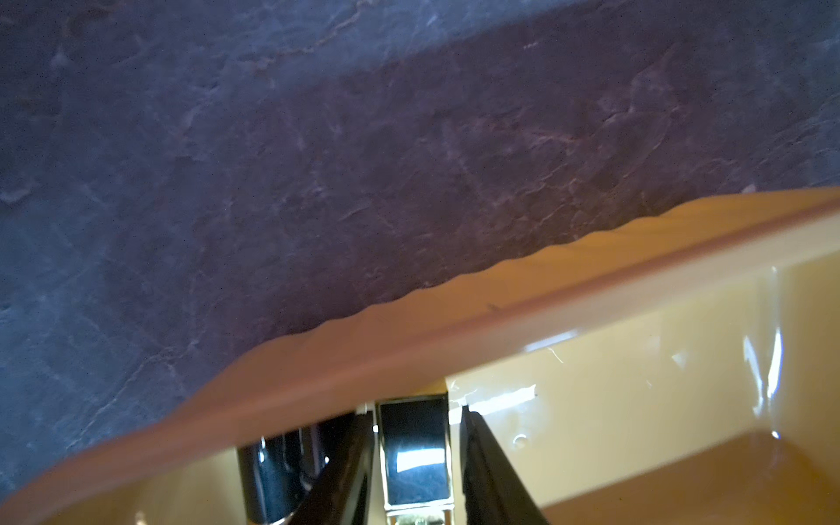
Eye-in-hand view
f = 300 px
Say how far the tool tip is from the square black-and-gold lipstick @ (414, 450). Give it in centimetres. 0.6
